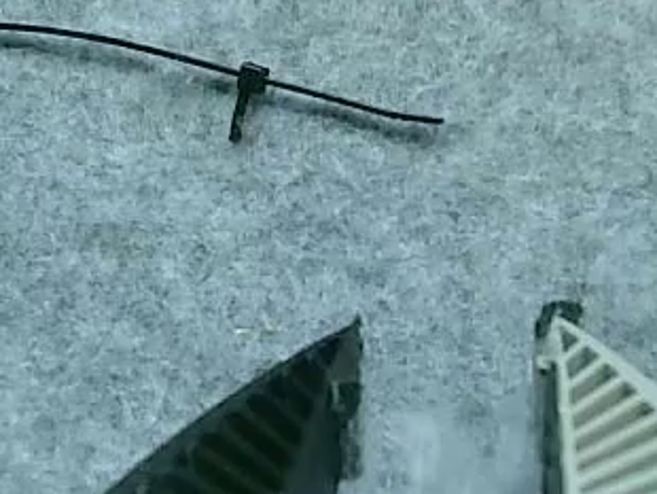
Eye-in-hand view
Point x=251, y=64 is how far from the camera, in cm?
Looks like 17 cm.
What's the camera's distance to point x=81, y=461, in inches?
It's roughly 7 in from the lens.
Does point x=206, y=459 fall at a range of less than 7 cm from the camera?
No.
